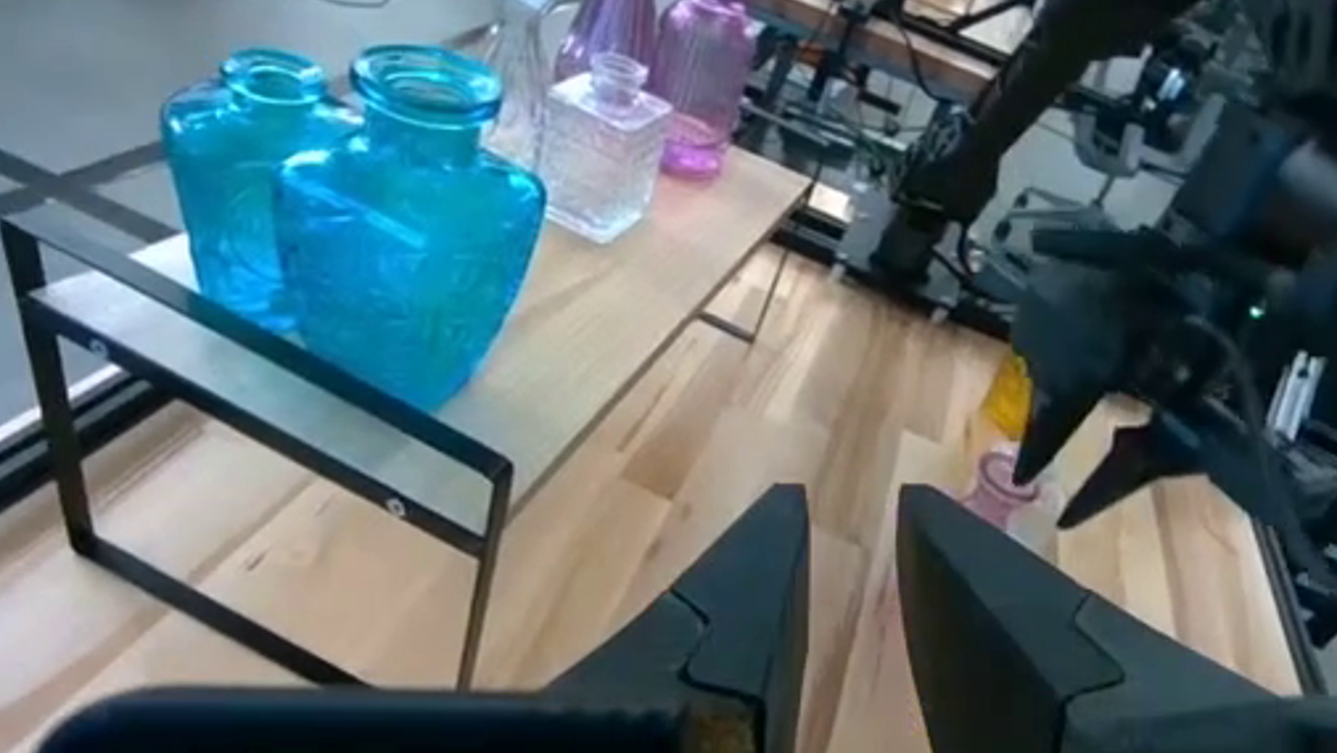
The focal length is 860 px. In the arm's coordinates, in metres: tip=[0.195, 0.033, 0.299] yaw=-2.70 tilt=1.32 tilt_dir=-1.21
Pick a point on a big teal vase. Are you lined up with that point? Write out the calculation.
Big teal vase: at (405, 212)
Going straight down, the gripper lands: below the picture
Offset right in the picture ≈ -0.114 m
Offset up in the picture ≈ 0.172 m
Picture right, in the arm's axes = (cos(yaw), sin(yaw)) = (cos(-2.70), sin(-2.70)) = (-0.904, -0.427)
Picture up, in the arm's axes = (-sin(yaw), cos(yaw)) = (0.427, -0.904)
Move = offset right × picture right + offset up × picture up = -0.114 × (-0.904, -0.427) + 0.172 × (0.427, -0.904) = (0.176, -0.107) m
New position = tip + move = (0.195, 0.033) + (0.176, -0.107) = (0.371, -0.074) m
Length of the move = √(0.176² + (-0.107)²) = 0.206 m
Lined up (within 0.02 m)? 0.206 ≥ 0.02, so no
